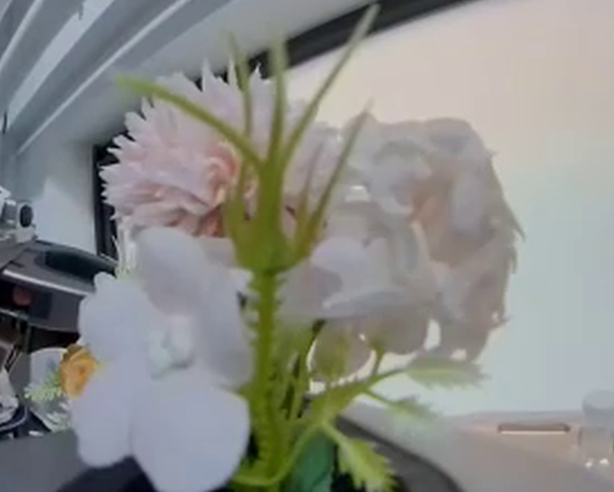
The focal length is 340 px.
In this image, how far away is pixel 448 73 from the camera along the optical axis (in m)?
0.89

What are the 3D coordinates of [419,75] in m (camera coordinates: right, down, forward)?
(0.342, -0.500, 0.929)

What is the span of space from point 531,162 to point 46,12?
161.1 centimetres

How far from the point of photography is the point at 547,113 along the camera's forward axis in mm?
767

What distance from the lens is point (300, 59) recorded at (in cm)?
109.1

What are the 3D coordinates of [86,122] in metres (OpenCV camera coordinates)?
(-1.053, -0.599, 1.370)

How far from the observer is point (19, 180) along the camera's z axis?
1.78 m

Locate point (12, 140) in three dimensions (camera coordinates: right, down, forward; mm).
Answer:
(-2003, -722, 1755)

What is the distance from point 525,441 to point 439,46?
985mm

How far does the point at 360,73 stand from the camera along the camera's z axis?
1017mm

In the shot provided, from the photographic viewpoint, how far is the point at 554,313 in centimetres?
78.1

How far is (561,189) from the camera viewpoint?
0.77 meters

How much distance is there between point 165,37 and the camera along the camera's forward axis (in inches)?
37.30

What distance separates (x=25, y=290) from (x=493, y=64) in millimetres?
1091

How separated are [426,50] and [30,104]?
1959 millimetres

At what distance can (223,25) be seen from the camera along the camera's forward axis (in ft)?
2.98
